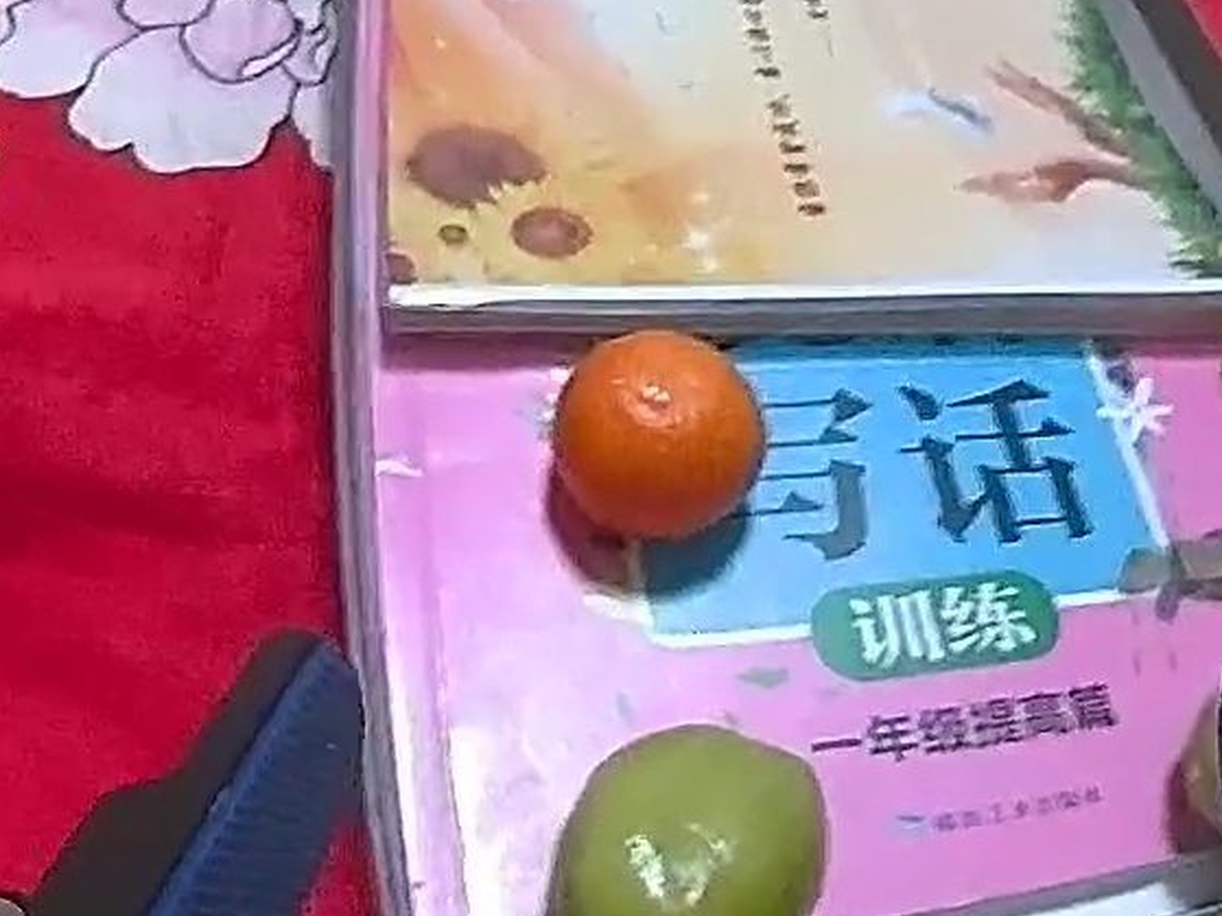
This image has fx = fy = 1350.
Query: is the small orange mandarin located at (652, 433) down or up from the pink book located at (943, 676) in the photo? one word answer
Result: up
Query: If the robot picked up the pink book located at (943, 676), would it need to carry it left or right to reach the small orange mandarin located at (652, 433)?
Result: left
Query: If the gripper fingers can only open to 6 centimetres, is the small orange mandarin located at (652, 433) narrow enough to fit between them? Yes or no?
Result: yes
